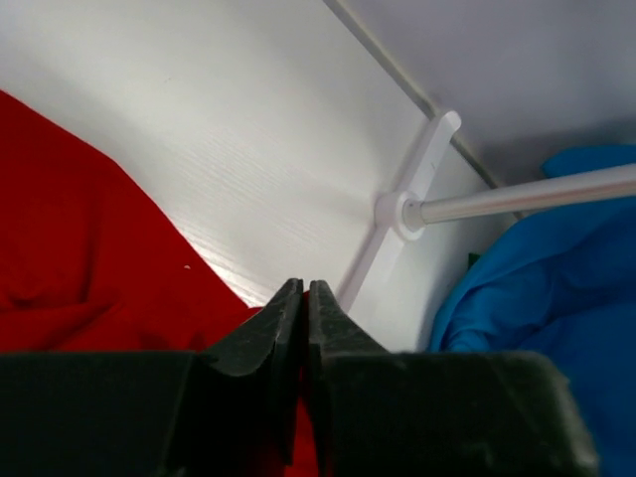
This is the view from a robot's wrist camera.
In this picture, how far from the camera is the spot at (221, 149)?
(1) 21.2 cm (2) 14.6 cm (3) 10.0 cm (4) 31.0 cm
(4)
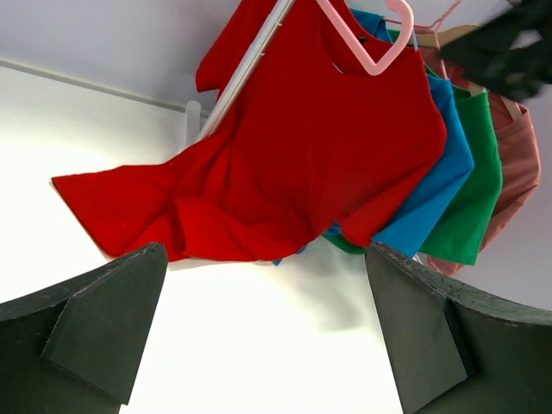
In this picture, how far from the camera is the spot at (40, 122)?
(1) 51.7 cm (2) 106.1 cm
(1)
